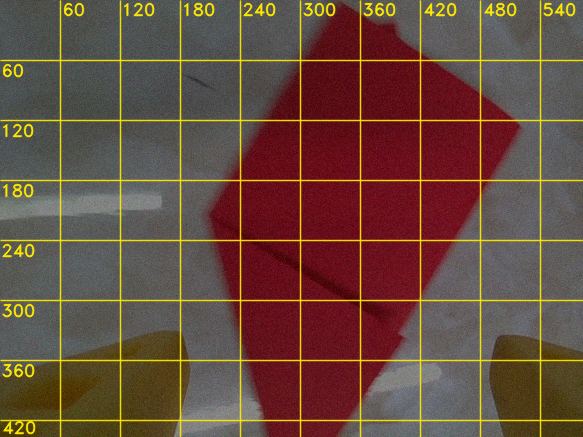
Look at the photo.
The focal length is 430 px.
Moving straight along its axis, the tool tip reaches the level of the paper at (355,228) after 87 millimeters.
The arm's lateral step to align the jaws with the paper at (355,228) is 6 millimeters to the right.
